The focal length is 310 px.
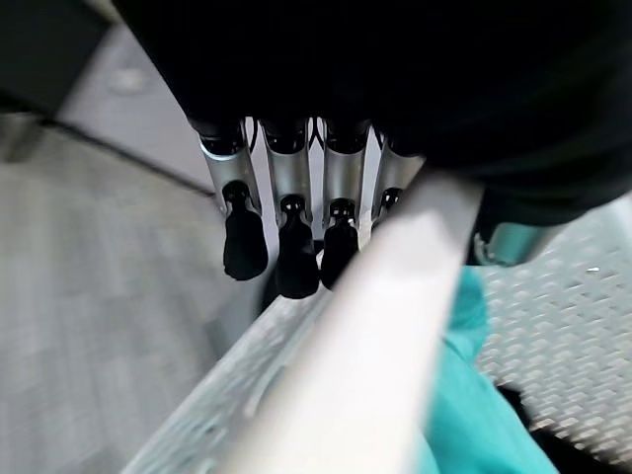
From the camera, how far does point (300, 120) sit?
0.11 m

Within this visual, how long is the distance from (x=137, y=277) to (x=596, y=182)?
1061 millimetres

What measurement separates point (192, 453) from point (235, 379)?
0.04 metres

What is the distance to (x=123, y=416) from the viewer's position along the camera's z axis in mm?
656

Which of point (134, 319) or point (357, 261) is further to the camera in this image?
point (134, 319)

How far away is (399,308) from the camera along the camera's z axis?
91 millimetres

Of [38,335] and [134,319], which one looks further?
[134,319]

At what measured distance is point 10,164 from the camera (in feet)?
2.88

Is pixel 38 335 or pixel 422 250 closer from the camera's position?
pixel 422 250

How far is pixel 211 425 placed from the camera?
0.463ft

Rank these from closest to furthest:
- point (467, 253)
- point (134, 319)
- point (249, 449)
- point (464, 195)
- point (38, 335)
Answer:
point (249, 449) → point (464, 195) → point (467, 253) → point (38, 335) → point (134, 319)

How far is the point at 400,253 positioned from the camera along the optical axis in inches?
3.93

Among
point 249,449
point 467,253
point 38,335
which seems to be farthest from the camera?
point 38,335

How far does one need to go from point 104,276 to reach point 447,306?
99.7cm

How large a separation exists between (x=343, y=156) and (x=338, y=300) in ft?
0.15

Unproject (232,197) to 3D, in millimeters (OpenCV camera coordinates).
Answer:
(-33, -21, 114)

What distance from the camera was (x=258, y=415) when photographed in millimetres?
84

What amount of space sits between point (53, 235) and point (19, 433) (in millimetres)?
527

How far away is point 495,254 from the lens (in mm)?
103

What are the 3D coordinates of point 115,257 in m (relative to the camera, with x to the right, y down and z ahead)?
(-0.620, 0.007, 0.924)

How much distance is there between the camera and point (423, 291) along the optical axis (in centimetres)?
9.5

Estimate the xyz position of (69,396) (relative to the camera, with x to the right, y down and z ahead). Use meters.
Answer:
(-0.500, 0.279, 0.609)

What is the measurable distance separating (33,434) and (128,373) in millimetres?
207
